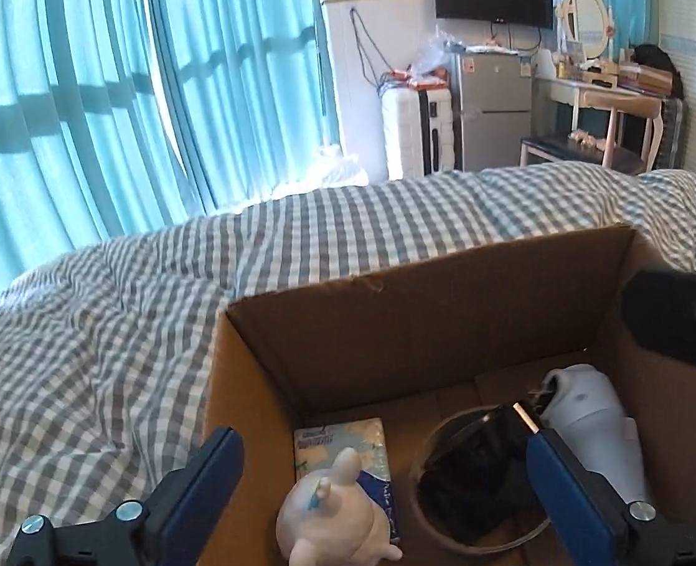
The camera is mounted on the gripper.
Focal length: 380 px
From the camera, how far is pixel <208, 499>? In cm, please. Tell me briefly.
It's roughly 8.0 centimeters from the lens.
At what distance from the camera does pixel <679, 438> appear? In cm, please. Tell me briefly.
Looks like 12.6 centimeters.
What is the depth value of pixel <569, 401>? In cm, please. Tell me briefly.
Roughly 16.9 centimeters.
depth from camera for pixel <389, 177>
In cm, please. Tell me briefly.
Somewhere near 211.1 centimeters.
